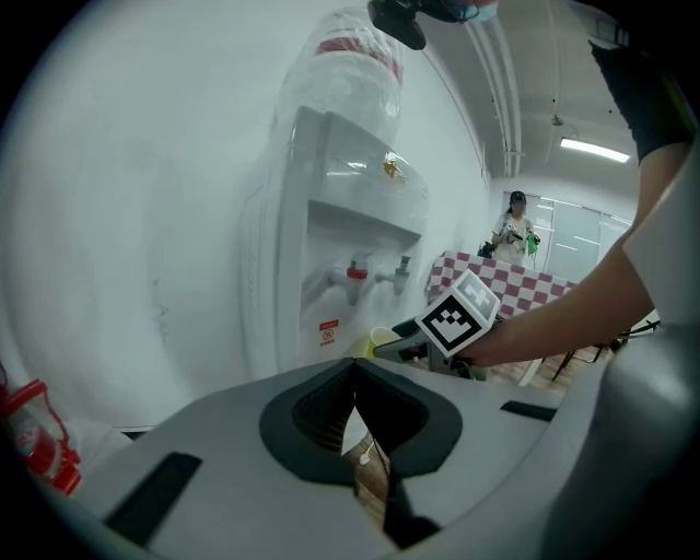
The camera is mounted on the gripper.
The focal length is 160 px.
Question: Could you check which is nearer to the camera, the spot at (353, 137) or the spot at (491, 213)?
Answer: spot at (353, 137)

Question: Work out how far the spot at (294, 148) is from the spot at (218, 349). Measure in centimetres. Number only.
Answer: 49.3

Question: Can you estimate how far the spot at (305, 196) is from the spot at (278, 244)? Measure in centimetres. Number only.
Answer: 5.0

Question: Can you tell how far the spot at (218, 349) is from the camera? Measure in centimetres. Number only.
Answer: 35.3

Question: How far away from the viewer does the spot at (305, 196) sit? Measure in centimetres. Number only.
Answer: 13.7

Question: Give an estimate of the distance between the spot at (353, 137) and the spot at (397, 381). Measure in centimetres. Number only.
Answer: 21.7

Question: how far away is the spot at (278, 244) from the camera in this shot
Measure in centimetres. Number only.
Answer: 13.6

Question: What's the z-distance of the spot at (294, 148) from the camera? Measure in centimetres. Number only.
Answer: 11.5

